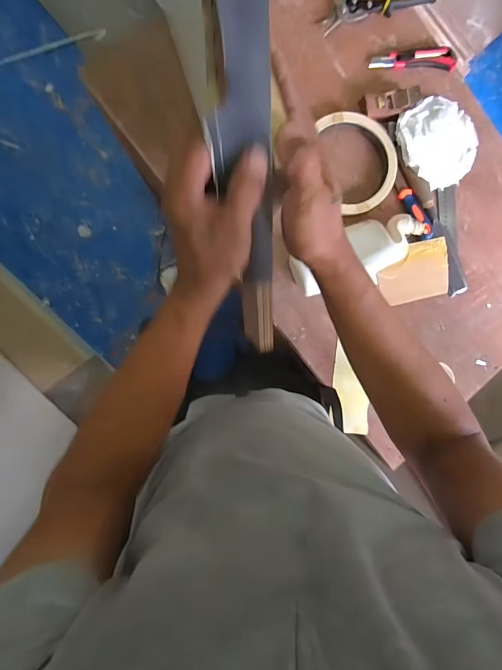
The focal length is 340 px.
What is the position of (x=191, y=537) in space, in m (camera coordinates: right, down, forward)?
(-0.042, 0.142, 0.265)

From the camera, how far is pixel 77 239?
131.1 centimetres

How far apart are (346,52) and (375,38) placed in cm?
6.5

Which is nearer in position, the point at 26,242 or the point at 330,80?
the point at 330,80

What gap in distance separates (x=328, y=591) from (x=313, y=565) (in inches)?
0.67

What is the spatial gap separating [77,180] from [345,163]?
44.41 inches

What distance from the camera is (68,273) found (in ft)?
4.29

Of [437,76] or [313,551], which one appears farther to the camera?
[437,76]

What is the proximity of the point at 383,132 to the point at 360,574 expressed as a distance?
0.67 m

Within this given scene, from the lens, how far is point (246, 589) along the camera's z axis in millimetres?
212

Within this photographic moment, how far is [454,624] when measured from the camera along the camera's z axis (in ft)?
0.57

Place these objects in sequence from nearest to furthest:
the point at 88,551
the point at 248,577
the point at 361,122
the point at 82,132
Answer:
the point at 248,577, the point at 88,551, the point at 361,122, the point at 82,132

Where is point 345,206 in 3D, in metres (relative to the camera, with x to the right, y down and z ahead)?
(0.175, -0.241, 0.593)

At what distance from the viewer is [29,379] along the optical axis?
4.482 ft

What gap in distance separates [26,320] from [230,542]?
1.43m

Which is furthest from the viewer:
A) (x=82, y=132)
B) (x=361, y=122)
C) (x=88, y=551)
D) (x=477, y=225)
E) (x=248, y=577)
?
(x=82, y=132)

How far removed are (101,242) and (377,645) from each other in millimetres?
1422

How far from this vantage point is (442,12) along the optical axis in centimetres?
129.0

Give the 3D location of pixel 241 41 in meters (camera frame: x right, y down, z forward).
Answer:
(-0.006, -0.186, 0.196)

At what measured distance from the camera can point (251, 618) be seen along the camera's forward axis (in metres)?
0.20

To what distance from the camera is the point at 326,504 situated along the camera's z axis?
246 mm

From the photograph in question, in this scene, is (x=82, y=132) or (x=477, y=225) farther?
(x=82, y=132)

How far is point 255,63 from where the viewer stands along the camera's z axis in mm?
207
